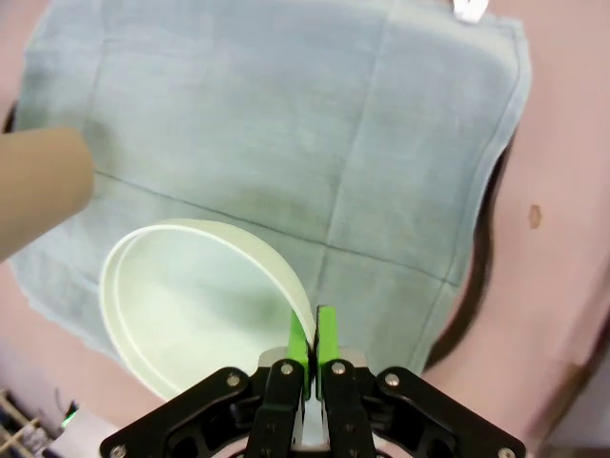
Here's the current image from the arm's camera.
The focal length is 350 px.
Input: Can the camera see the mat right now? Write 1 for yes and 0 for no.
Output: 1
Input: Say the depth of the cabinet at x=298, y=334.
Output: can't see any cabinet
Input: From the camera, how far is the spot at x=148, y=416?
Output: roughly 8.2 cm
